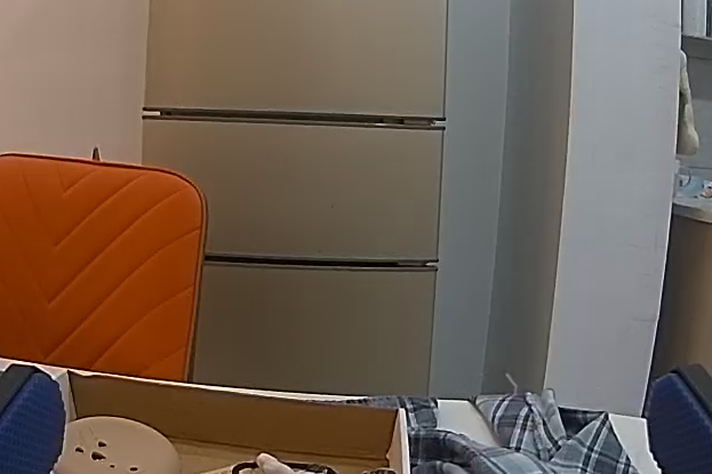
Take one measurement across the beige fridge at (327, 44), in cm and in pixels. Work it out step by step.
Physical size ≈ 51.0 cm
Opposite edges: (149, 38), (445, 48)
Size in pixels = √((445 − 149)² + (48 − 38)²) = 296 px
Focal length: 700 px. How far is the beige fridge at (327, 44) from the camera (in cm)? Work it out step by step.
Depth = focal length × physical size ÷ size in pixels = 700 × 51.0 ÷ 296 = 120.6 cm
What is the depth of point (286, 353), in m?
1.203
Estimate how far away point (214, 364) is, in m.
1.198
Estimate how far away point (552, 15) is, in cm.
140.7
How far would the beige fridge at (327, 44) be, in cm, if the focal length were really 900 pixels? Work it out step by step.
Depth = focal length × physical size ÷ size in pixels = 900 × 51.0 ÷ 296 = 155.1 cm
